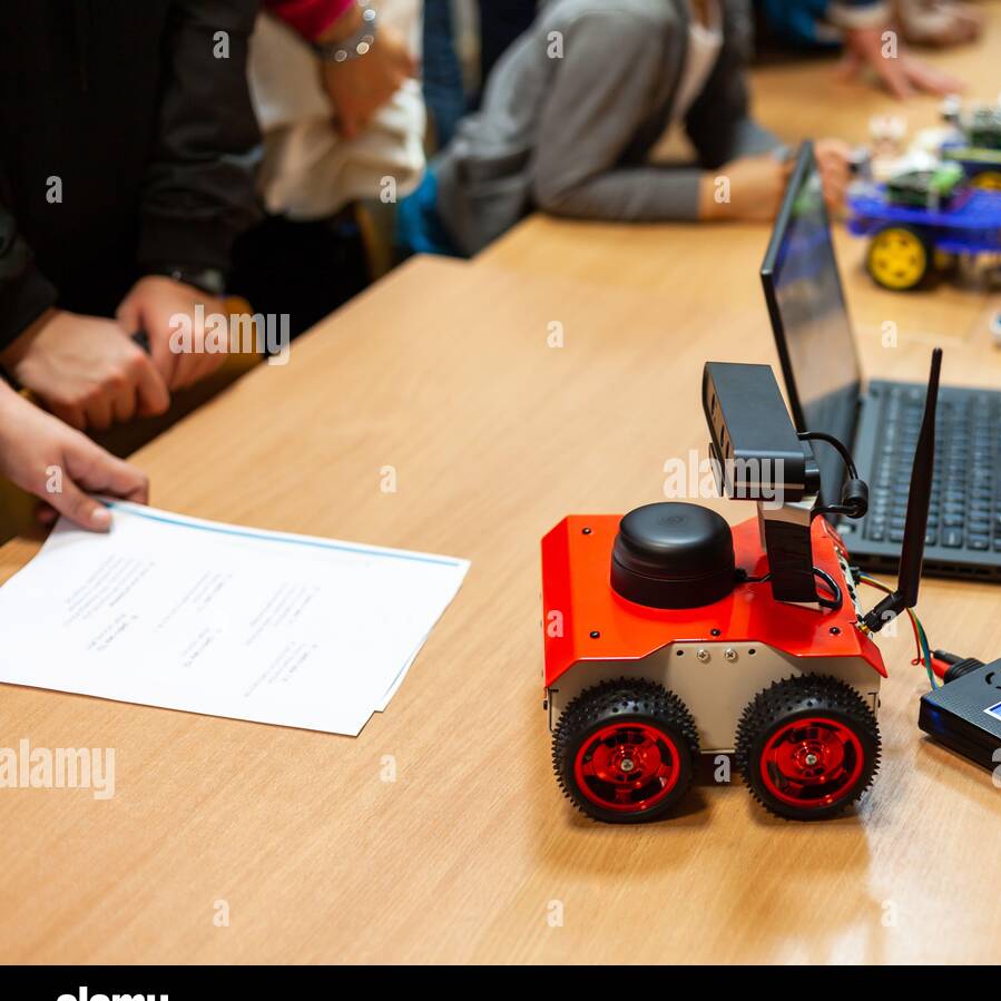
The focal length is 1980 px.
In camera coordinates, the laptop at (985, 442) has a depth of 1.6 m.
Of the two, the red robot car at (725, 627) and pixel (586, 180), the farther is pixel (586, 180).
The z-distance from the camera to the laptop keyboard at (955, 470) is 1.6 m.
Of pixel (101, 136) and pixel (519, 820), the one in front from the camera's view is pixel (519, 820).
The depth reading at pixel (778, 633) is 1.2 m.
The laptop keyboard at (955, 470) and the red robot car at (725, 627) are 0.4 m apart.
